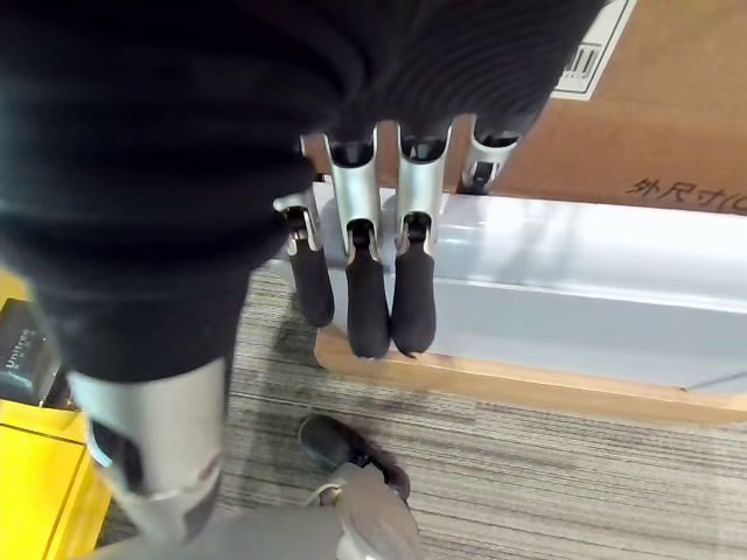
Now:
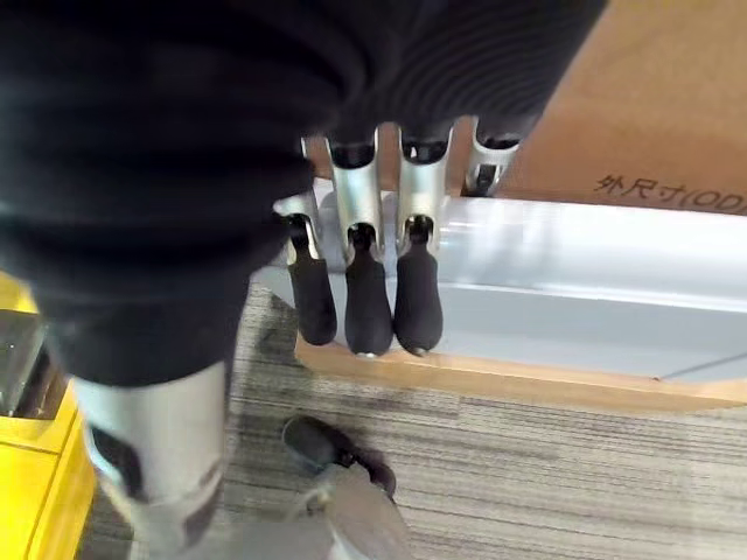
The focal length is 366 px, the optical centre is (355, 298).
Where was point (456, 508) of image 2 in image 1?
[471, 514]
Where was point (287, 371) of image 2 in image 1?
[305, 371]
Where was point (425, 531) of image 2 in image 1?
[439, 536]
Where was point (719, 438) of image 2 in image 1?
[746, 452]
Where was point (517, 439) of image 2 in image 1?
[535, 447]
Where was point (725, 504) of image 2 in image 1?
out of view
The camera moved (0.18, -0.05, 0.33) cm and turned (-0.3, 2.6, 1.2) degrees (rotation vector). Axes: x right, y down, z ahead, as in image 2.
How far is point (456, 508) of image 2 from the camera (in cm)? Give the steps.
Match in image 1: (471, 514)
Lens distortion: small
With the camera's turn undone = (471, 514) rotated by (0.3, -2.6, -1.2) degrees = (457, 506)
Shift in y = 506 − 508 = -2 px, too small to triangulate
Depth by eye ≈ 55.0 cm
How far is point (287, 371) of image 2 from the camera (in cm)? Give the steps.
Match in image 1: (305, 371)
Lens distortion: small
With the camera's turn undone = (305, 371) rotated by (0.3, -2.6, -1.2) degrees = (290, 371)
Shift in x = 290 − 287 = 3 px, too small to triangulate
Depth by eye ≈ 63.7 cm
